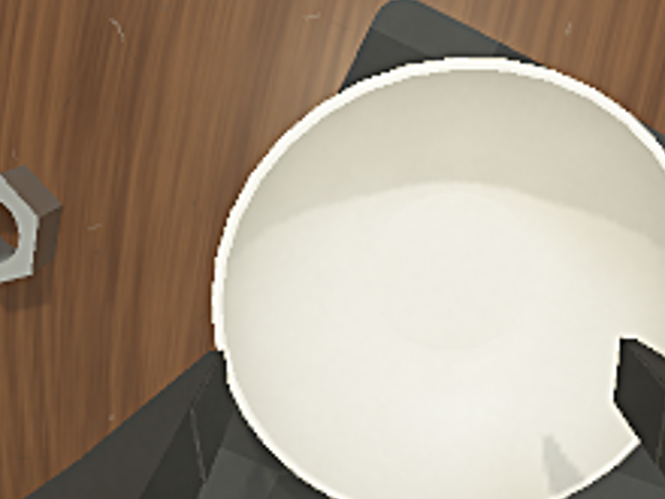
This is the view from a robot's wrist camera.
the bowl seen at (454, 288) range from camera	234 mm
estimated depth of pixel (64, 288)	250 mm
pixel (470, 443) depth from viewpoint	233 mm
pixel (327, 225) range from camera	225 mm
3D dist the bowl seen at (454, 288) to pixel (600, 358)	59 mm
